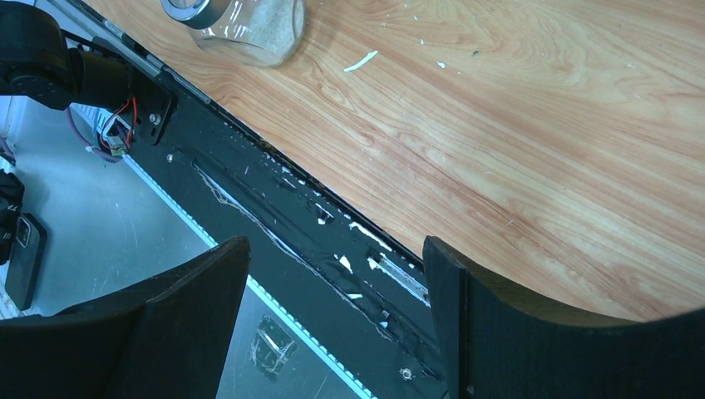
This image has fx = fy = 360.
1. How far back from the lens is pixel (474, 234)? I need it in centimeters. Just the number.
26.9
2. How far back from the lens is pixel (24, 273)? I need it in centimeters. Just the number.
59.3
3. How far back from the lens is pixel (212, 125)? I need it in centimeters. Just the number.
39.9
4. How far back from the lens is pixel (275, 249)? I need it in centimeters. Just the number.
35.6
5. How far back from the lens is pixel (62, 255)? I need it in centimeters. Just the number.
55.4
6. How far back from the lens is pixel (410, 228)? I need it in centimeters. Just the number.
29.2
